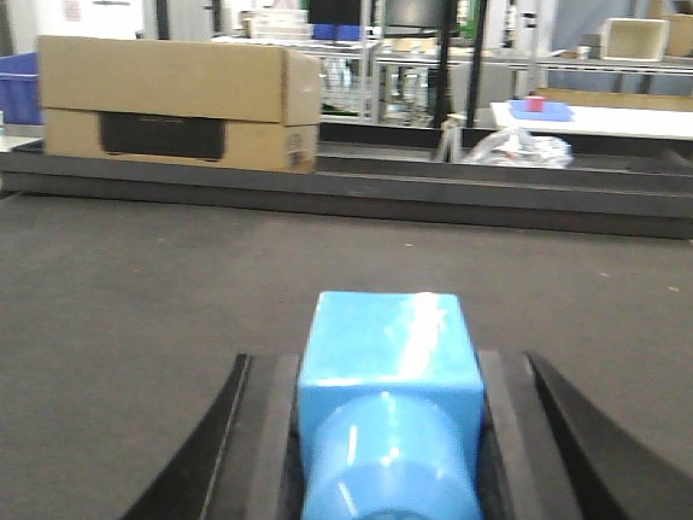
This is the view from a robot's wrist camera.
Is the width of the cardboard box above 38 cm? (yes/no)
no
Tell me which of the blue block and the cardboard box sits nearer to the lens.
blue block
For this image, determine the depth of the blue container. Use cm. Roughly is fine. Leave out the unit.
169
